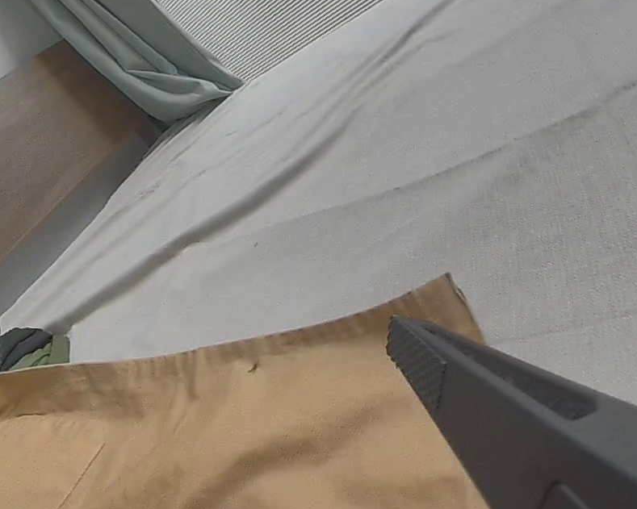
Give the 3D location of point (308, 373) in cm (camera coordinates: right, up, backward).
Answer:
(-0.4, -7.0, -26.1)

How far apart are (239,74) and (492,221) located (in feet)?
3.513

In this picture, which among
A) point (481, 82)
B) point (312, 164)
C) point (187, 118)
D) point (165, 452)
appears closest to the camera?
point (165, 452)

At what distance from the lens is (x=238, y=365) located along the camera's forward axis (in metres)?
0.301

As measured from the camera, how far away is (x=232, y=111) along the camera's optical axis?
36.77 inches

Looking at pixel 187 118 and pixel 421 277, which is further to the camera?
pixel 187 118

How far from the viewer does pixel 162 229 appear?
616 millimetres

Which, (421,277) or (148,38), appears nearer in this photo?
(421,277)

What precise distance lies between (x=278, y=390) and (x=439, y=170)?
19.9 cm

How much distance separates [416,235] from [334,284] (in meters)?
0.067

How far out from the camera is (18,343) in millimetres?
485

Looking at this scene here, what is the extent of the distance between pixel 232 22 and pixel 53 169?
0.666 m

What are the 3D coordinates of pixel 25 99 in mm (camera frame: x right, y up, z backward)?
(-815, 398, -924)

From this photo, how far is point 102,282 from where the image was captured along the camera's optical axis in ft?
1.903

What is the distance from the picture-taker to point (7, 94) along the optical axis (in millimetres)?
883

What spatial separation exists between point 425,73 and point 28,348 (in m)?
0.600

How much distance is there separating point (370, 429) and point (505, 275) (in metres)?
0.105

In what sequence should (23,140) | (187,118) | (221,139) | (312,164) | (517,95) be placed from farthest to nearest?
(187,118) > (23,140) > (221,139) > (312,164) > (517,95)

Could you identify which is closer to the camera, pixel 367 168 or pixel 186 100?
pixel 367 168

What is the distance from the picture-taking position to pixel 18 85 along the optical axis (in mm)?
906

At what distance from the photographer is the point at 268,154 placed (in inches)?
22.88

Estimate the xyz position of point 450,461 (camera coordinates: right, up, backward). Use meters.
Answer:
(0.057, -0.086, -0.178)

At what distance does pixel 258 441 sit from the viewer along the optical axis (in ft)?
0.765
